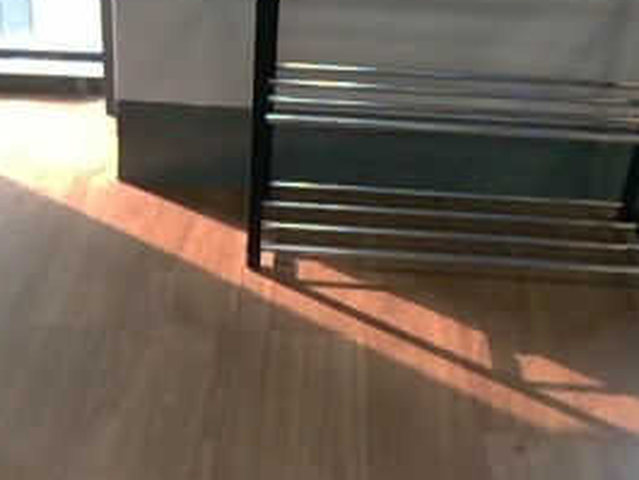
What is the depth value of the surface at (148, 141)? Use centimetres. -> ~131.8cm
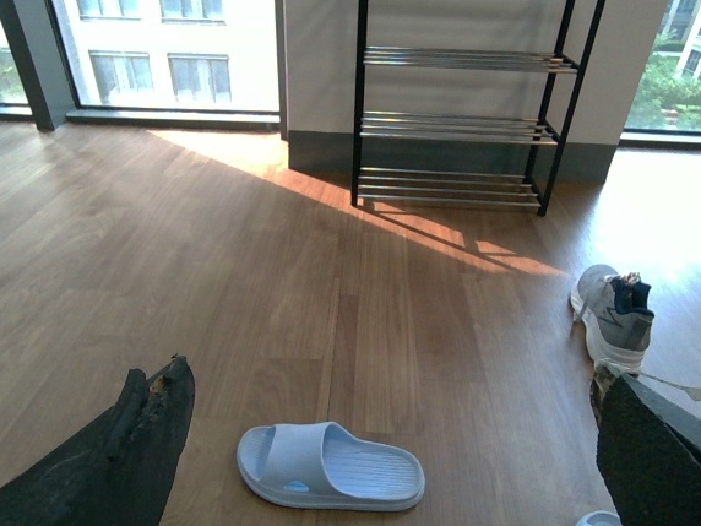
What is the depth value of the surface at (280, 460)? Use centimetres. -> ~61.3cm
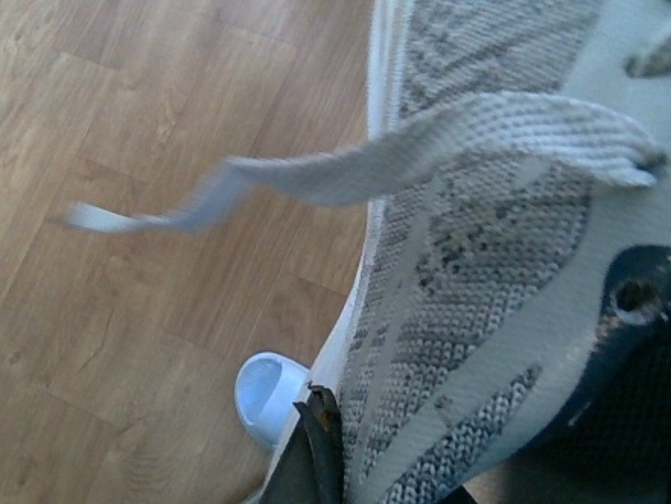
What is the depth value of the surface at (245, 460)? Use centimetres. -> ~64.4cm
